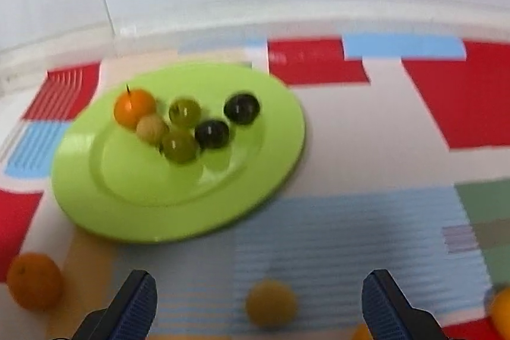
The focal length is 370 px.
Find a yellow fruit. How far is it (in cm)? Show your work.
Pixel: (271, 303)
Endpoints: (247, 293), (295, 317)
Apparent size = sqrt((295 - 247)^2 + (317 - 293)^2) = 54 px
Real size ≈ 2.9 cm
Distance from the camera = focal length * real size / apparent size = 370 * 2.9 / 54 = 19.9 cm
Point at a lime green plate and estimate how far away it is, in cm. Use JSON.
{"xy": [266, 176], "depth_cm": 25.6}
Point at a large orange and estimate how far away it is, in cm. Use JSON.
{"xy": [34, 280], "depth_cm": 19.3}
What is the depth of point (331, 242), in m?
0.232
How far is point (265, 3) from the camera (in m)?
0.384
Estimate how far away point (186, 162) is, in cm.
28.3
